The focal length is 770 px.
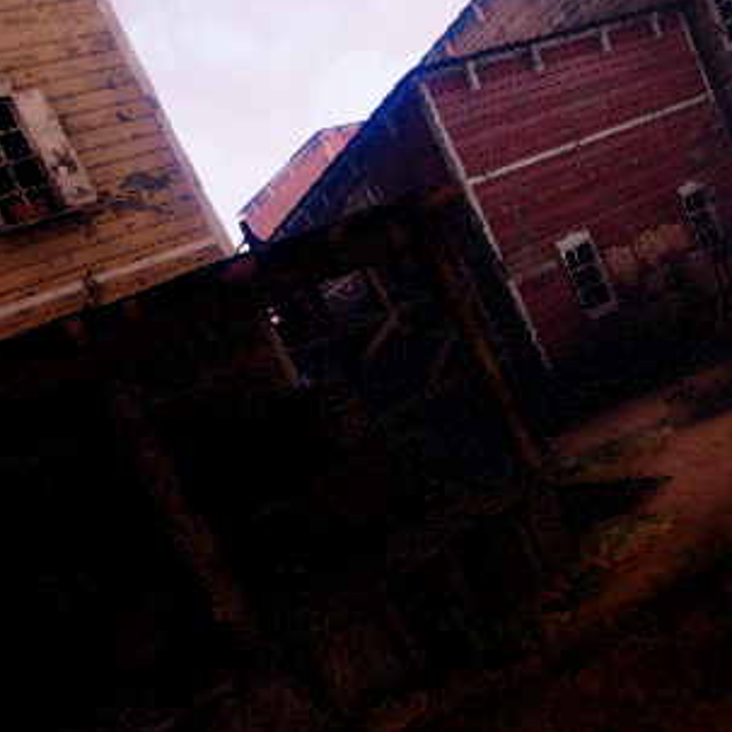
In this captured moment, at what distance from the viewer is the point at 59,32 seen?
1043cm

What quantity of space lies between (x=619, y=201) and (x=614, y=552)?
1170 cm

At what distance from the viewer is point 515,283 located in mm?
15189

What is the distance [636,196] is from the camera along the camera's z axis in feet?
56.4

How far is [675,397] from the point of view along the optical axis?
42.1 feet

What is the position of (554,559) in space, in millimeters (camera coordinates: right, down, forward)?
(1811, 1856, 7044)

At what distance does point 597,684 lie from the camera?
15.8 ft

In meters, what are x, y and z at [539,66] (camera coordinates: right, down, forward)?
(3.59, -5.85, 16.55)

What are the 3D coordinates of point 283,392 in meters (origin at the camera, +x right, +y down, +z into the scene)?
(-1.05, 0.43, 10.51)

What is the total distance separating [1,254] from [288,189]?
103 ft

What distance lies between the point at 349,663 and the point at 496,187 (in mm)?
11461

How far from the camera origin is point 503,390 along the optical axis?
728 cm

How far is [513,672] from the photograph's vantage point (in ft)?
18.3

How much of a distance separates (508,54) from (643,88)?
370 cm

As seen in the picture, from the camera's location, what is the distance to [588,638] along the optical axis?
5554 millimetres

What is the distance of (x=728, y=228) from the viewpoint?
18.3 meters

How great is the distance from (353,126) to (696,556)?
34.9 metres
